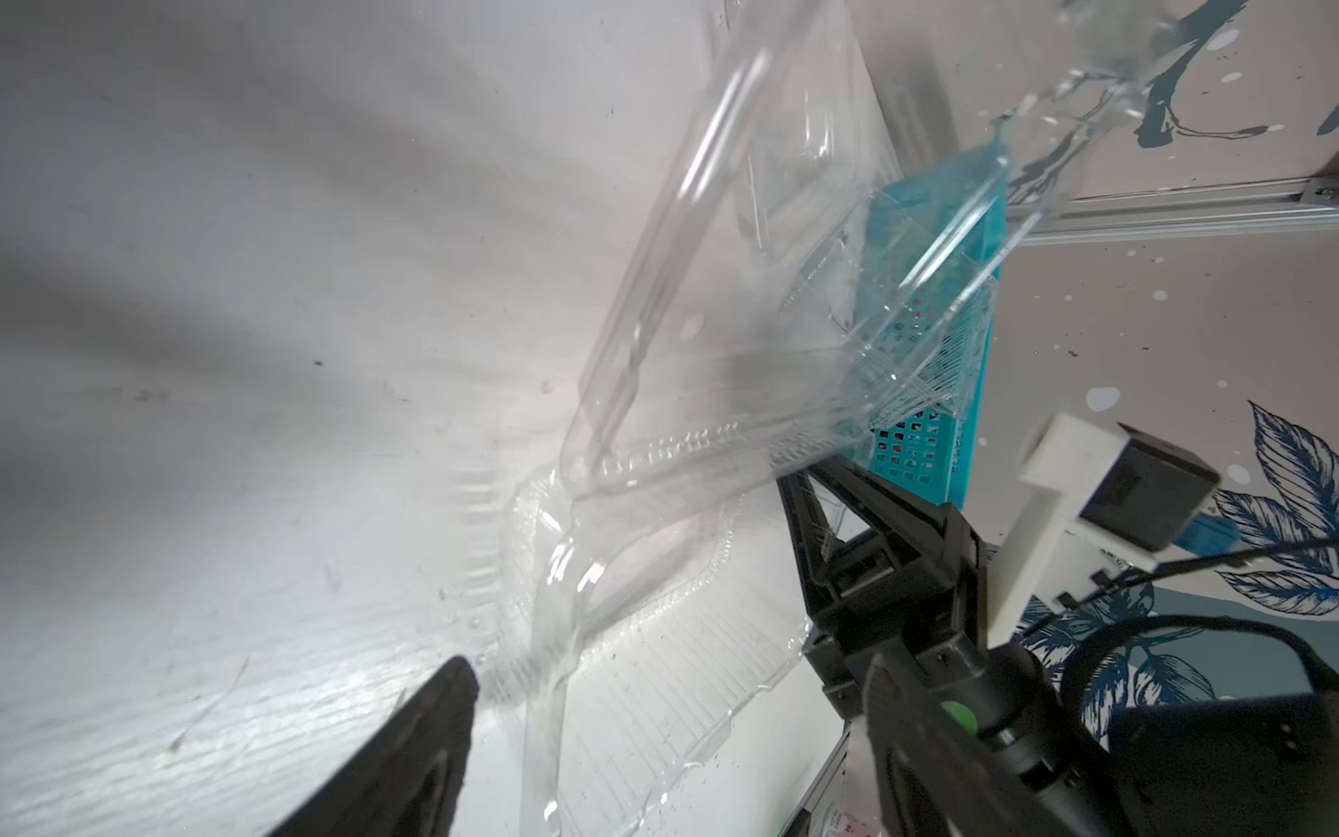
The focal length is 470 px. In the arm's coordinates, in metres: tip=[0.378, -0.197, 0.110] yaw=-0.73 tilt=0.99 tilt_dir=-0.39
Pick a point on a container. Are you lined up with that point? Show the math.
Container: at (550, 651)
Spot straight below the gripper: (422, 547)
Offset right in the picture ~ 0.048 m
Offset up in the picture ~ -0.063 m
Picture right, in the arm's axes = (cos(yaw), sin(yaw)) = (cos(-0.73), sin(-0.73)) = (0.745, -0.667)
Picture up, in the arm's axes = (-sin(yaw), cos(yaw)) = (0.667, 0.745)
Move = offset right * picture right + offset up * picture up = 0.048 * (0.745, -0.667) + (-0.063) * (0.667, 0.745) = (-0.006, -0.079) m
Target = tip + move = (0.378, -0.197) + (-0.006, -0.079) = (0.372, -0.276) m
Distance to move = sqrt((-0.006)**2 + (-0.079)**2) = 0.079 m
Lined up (within 0.02 m)? 0.079 >= 0.02, so no
